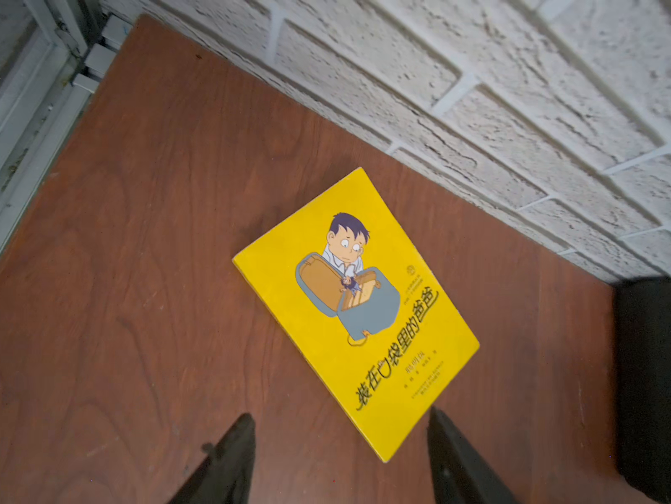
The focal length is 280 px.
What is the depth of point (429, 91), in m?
0.240
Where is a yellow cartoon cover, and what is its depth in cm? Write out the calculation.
Location: (337, 271)
Edge pixels: (295, 212), (434, 399)
Size in pixels = √((434 - 295)² + (399 - 212)²) = 233 px
Actual size ≈ 21.7 cm
Depth = focal length × actual size / size in pixels = 280 × 21.7 / 233 = 26.1 cm
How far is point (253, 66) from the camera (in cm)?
25.8
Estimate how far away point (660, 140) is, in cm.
23.0
